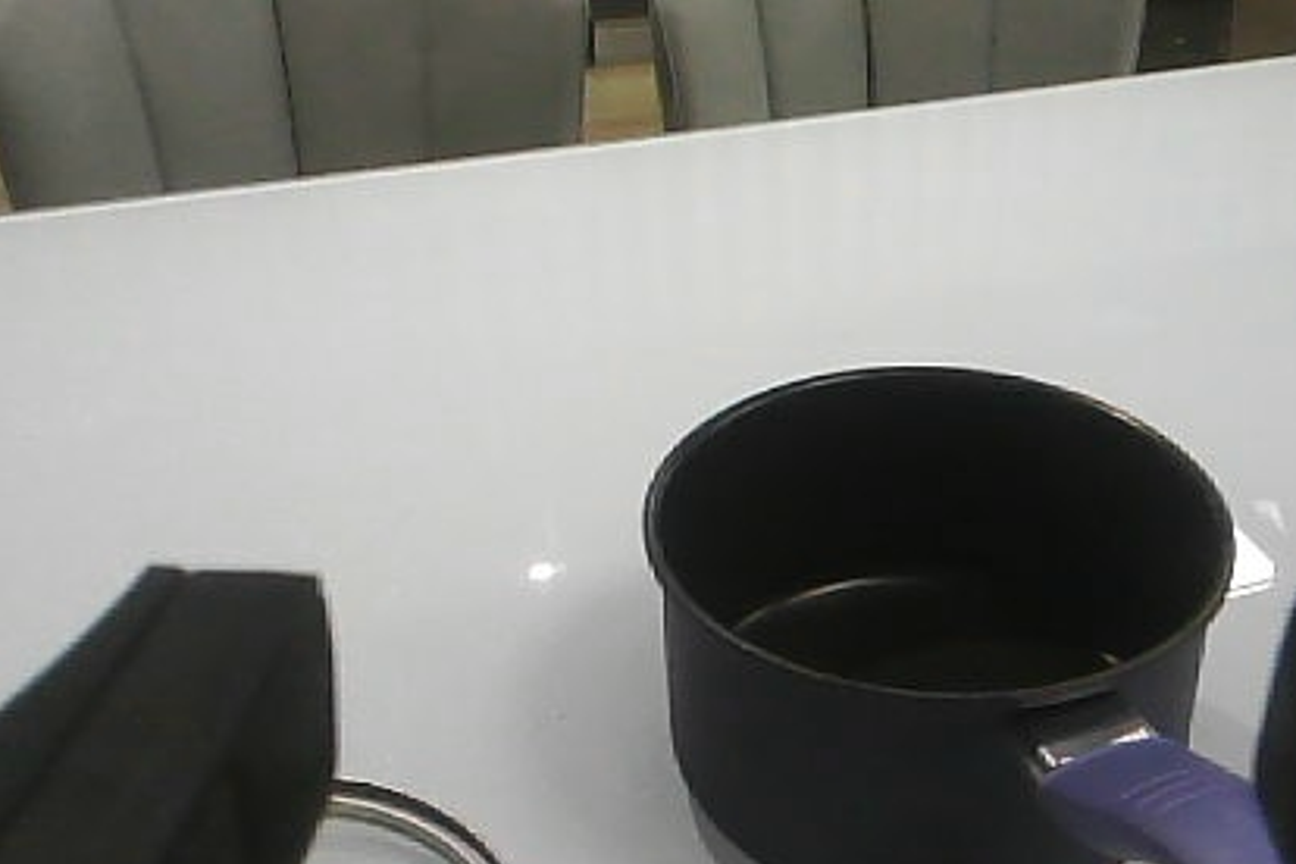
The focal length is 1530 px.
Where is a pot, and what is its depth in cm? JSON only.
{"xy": [940, 577], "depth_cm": 54.2}
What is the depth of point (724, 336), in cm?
73.5
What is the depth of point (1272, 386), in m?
0.69
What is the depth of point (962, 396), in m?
0.51
